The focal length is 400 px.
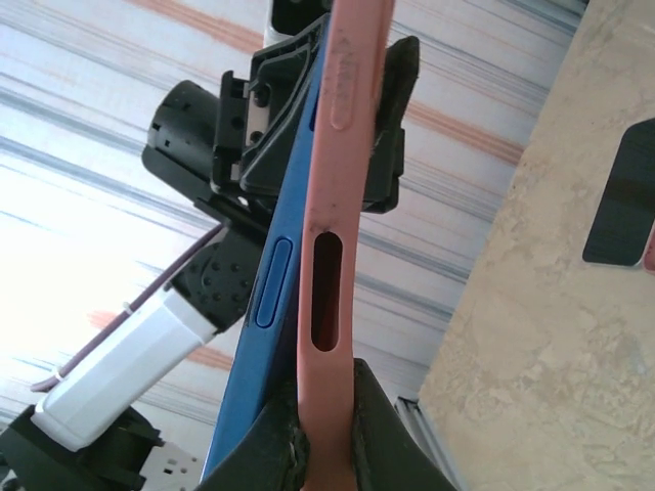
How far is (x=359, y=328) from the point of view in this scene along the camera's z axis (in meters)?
0.72

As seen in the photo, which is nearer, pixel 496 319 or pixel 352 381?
pixel 352 381

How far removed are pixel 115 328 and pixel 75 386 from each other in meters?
0.06

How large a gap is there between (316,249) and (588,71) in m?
0.62

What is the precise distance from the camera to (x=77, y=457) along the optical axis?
1.130ft

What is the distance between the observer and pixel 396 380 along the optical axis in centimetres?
73.4

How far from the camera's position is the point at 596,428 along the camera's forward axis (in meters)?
0.33

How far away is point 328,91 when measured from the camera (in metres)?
0.08

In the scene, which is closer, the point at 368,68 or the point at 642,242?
the point at 368,68

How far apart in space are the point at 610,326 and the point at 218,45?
0.65m

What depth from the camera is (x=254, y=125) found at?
199 mm

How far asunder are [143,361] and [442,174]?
54.4 cm

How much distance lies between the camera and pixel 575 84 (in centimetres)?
54.5

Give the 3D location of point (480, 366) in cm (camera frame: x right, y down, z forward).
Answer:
(20.1, 16.0, 52.0)

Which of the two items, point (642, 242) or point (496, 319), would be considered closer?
point (642, 242)

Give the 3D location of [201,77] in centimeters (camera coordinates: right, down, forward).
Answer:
(-20.1, -26.9, 65.0)

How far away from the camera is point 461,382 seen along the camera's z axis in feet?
1.80

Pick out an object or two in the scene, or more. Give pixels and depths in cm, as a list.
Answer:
- slim blue-edged phone (269, 277): 8.7 cm
- pink rubbery phone case (339, 184): 7.6 cm
